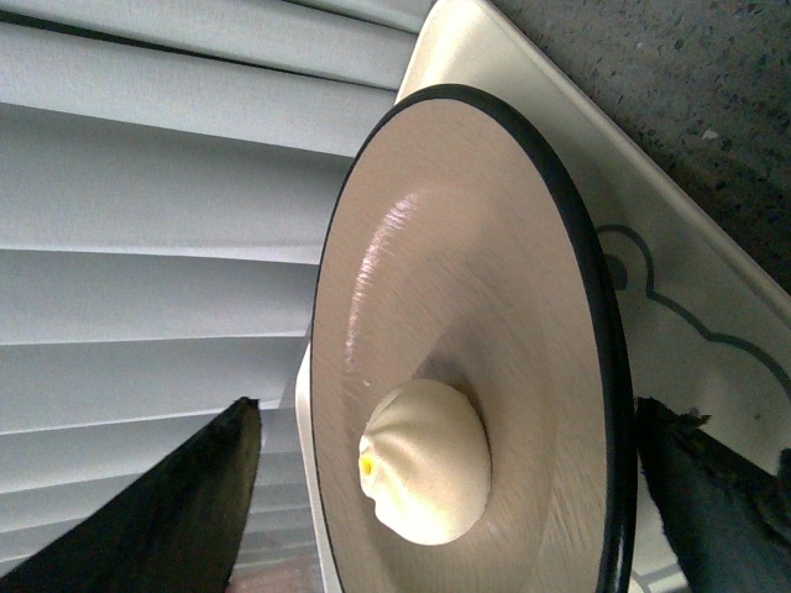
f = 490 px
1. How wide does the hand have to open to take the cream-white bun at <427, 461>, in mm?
About 46 mm.
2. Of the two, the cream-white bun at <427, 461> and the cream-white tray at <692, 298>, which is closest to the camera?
The cream-white tray is nearer the lens.
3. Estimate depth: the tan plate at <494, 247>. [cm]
Roughly 17 cm from the viewpoint.
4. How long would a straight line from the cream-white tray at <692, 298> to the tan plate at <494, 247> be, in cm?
Looks like 6 cm.
